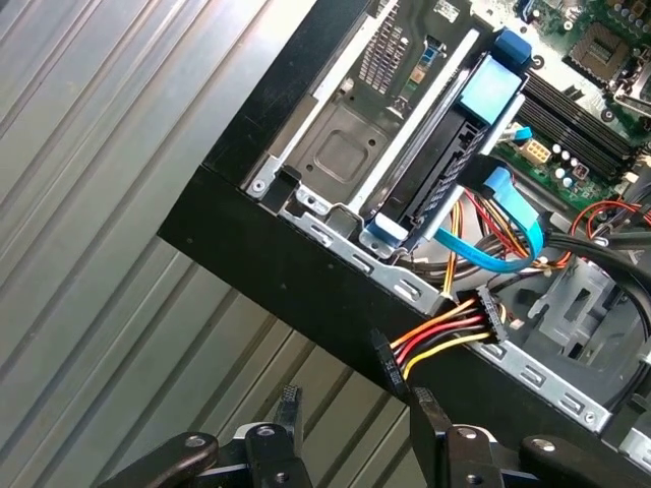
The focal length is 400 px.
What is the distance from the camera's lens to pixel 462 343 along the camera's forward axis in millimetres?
169

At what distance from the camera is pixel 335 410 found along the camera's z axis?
1.143ft

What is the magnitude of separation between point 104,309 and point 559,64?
0.44 metres

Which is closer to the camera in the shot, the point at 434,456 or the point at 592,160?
the point at 434,456

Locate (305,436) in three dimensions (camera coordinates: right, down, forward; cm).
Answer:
(-1.7, 16.3, 34.8)

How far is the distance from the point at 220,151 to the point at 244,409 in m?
0.25

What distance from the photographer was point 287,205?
0.18 metres

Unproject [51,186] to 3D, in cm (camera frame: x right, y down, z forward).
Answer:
(-23.4, -5.3, 34.0)

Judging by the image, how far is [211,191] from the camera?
0.552ft

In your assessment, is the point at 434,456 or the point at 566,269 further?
the point at 566,269

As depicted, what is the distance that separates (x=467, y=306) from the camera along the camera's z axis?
0.17 m

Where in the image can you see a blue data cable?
[521, 209]

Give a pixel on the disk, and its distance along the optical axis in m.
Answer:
(444,163), 0.193 m

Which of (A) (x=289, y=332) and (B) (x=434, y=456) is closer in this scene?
(B) (x=434, y=456)

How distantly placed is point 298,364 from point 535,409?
210 millimetres

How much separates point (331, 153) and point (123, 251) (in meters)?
0.20

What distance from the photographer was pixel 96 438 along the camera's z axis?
0.34 m

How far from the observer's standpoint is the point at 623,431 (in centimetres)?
18.1

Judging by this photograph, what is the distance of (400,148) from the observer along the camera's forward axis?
192 mm
